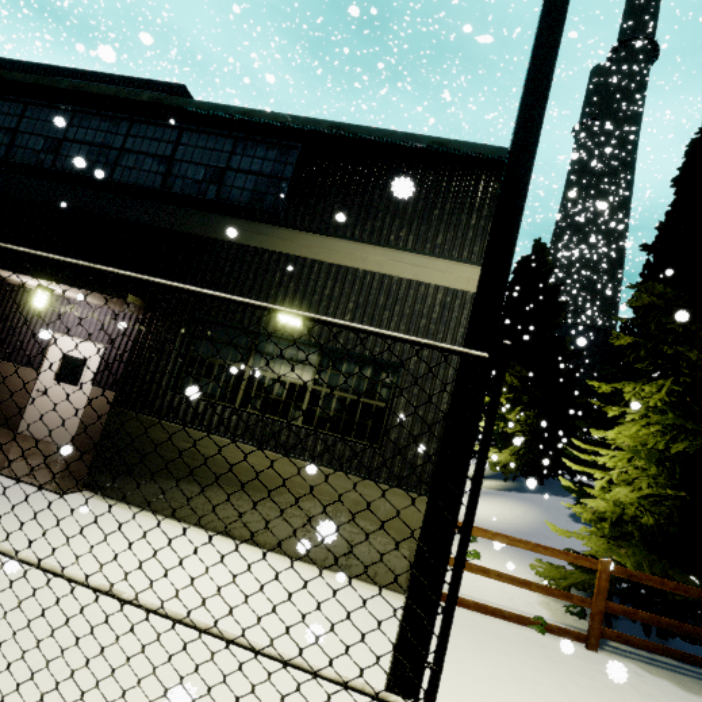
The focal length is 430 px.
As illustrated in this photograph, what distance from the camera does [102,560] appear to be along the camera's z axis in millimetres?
5691

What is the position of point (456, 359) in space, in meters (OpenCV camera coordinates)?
(1.80, 0.13, 7.21)

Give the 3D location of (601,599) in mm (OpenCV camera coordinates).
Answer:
(3875, 3826, 6522)

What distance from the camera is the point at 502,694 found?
478cm

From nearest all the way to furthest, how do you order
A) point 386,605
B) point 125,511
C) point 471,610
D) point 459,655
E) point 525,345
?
point 459,655 → point 386,605 → point 471,610 → point 125,511 → point 525,345

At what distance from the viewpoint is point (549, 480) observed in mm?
22872

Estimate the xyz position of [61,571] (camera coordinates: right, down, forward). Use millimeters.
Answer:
(-1459, 1115, 2323)

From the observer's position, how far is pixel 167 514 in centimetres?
769

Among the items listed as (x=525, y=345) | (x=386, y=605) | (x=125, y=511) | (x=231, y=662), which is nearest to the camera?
(x=231, y=662)

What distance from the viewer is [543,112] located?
280 centimetres

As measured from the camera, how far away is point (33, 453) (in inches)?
370

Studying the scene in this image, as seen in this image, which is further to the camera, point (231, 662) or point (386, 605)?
point (386, 605)

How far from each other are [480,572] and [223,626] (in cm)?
402

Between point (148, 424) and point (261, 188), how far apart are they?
16.1ft

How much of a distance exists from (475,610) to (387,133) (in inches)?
329

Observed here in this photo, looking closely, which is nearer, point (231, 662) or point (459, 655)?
point (231, 662)

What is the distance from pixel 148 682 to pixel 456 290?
634 cm

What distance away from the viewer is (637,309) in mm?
8937

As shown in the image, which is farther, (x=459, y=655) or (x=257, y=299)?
(x=257, y=299)

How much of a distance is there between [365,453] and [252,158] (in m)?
6.18

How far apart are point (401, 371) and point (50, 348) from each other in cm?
897

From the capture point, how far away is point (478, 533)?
22.8ft

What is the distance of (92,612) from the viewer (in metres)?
4.59
